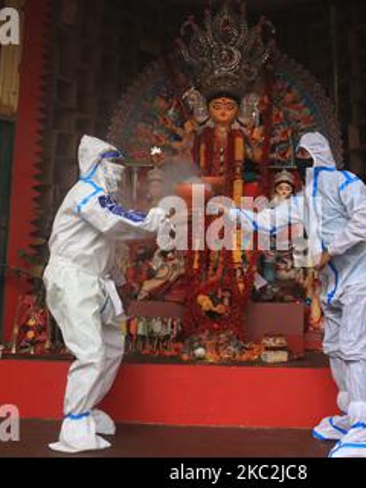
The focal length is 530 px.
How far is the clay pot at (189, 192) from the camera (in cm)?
559.0
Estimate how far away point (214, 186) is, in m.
5.746
